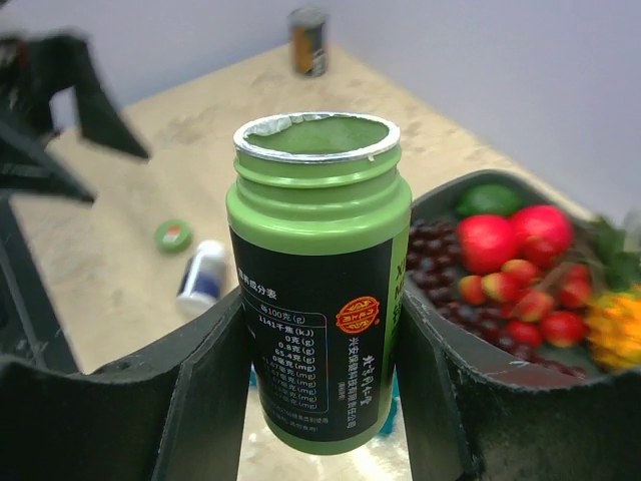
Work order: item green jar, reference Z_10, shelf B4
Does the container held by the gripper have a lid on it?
No, its lid is off and the mouth of the container is uncovered.

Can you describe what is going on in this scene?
A dark gripper is holding a green container with a black label above a light wooden-looking surface. Behind it are a dark tray of red and dark fruit-like items, a small white and dark bottle-like item, a round green object and a can-like cylinder. Part of another dark mechanical arm or gripper shows at the upper left.

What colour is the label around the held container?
The label is mostly black.

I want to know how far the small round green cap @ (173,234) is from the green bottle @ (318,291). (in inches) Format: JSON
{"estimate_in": 20.2}

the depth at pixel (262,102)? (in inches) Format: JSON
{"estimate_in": 30.4}

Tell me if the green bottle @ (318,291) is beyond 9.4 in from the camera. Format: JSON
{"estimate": false}

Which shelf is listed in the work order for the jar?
The work order lists shelf B4.

